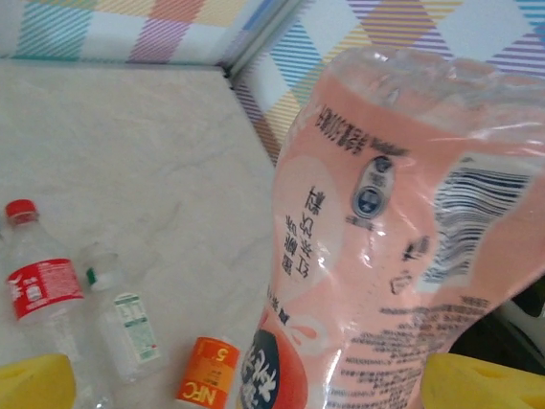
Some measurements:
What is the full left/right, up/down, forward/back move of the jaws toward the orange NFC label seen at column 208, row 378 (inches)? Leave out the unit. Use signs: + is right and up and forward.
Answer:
[-1.6, -10.6, +9.6]
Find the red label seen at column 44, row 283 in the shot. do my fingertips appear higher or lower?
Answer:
lower
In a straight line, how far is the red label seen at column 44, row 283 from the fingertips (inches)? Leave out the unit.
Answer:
13.2
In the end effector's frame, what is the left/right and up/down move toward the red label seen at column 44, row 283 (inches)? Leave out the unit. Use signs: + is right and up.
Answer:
[-7.7, -5.2]
